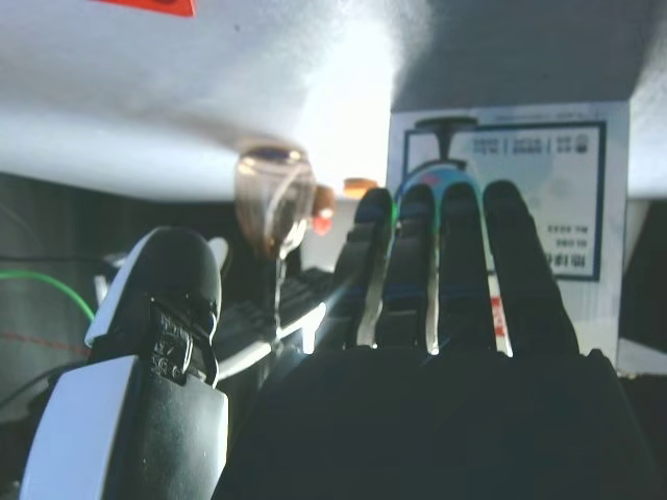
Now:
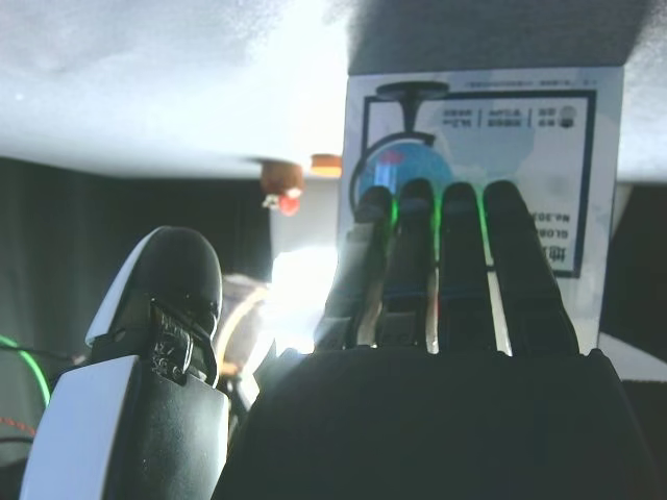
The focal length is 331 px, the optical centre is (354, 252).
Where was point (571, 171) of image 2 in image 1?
[587, 189]
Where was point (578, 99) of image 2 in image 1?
[591, 129]
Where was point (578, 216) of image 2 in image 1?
[595, 227]
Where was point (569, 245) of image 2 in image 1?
[588, 253]
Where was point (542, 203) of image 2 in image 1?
[562, 217]
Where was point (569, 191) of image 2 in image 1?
[586, 206]
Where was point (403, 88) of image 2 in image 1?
[438, 122]
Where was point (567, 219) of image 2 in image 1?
[585, 230]
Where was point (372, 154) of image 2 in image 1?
[412, 178]
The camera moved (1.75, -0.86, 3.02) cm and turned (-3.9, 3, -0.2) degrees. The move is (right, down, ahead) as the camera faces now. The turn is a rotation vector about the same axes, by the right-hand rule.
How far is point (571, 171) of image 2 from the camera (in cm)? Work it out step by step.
Same point in image 1: (587, 189)
Lens distortion: too large to triangulate
Estimated depth ≈ 16.4 cm
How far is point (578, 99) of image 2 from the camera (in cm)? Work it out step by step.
Same point in image 1: (591, 129)
Lens distortion: too large to triangulate
Estimated depth ≈ 16.2 cm
